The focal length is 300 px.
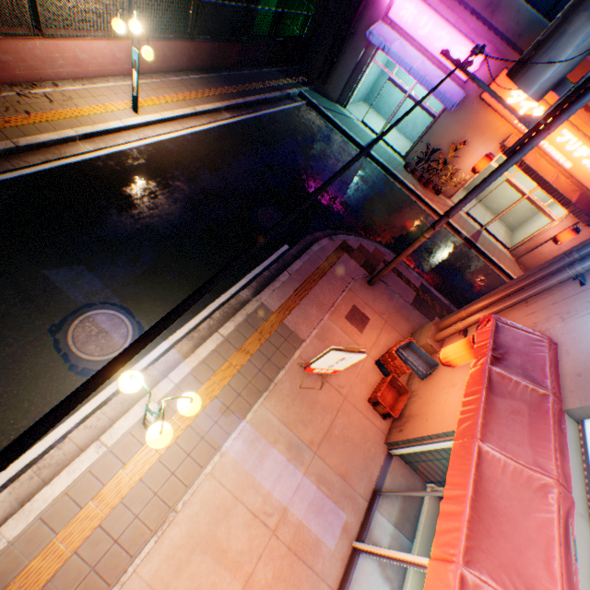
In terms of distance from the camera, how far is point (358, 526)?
573cm

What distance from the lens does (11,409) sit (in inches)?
183

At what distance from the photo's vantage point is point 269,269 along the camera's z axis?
8352 millimetres

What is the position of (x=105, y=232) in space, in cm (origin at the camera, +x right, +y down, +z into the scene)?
(-437, -144, 681)

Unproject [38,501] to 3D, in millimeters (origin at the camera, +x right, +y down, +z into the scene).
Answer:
(-3590, 2881, 4125)

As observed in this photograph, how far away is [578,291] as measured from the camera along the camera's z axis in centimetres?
539

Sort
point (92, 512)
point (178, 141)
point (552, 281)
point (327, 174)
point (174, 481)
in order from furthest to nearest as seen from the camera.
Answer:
1. point (327, 174)
2. point (178, 141)
3. point (552, 281)
4. point (174, 481)
5. point (92, 512)

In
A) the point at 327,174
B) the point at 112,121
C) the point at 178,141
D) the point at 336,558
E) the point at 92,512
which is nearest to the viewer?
the point at 92,512

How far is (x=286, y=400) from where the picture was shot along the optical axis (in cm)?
640

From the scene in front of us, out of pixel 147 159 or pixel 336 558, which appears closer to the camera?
pixel 336 558

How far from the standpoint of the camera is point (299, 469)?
19.0 feet

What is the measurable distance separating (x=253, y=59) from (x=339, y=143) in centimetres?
549

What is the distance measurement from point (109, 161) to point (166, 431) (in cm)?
768

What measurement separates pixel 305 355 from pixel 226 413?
2308mm

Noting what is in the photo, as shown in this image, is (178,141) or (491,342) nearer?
(491,342)

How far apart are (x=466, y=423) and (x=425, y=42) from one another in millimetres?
15867

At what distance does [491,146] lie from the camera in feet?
45.0

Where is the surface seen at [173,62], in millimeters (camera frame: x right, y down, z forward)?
(-4334, -8322, 10547)

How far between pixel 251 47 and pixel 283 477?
16373 mm

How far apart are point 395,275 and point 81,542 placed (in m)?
10.0

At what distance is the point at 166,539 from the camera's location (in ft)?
14.7

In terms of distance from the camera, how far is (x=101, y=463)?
15.1 feet

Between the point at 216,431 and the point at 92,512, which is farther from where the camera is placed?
the point at 216,431
